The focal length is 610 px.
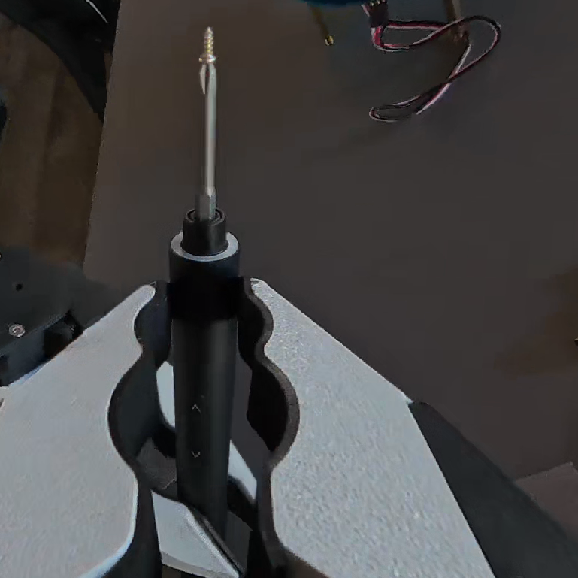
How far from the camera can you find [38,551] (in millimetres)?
66

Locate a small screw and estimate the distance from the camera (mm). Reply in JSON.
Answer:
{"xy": [209, 45], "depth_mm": 146}

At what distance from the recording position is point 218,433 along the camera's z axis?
0.164m

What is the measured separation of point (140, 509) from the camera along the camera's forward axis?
73 millimetres

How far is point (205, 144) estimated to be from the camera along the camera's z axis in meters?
0.148

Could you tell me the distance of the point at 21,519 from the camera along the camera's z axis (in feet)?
0.229

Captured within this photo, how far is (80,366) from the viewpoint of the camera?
0.322 feet

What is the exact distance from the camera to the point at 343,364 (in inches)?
4.13
